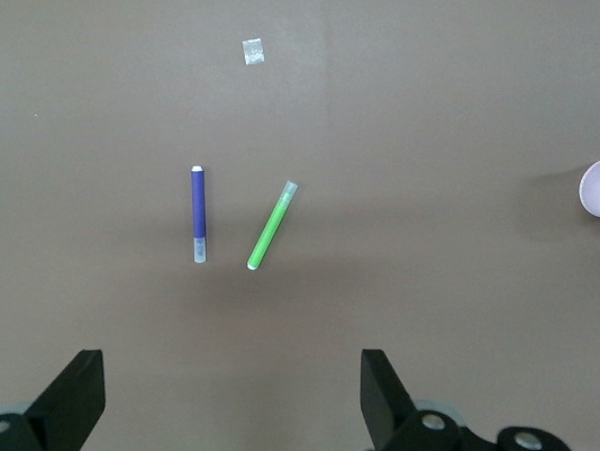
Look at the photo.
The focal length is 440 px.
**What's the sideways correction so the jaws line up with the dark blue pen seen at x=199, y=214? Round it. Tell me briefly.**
Something like 3 in left.

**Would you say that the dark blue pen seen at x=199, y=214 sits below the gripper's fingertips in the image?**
No.

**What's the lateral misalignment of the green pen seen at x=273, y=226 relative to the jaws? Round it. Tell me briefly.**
1 in right, roughly.

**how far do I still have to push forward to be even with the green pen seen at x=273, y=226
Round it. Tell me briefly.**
Around 17 in forward.

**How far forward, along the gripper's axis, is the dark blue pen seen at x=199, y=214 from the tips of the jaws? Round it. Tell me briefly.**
Approximately 17 in.

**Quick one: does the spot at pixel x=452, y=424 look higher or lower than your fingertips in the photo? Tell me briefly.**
The spot at pixel x=452, y=424 is lower in the photo.

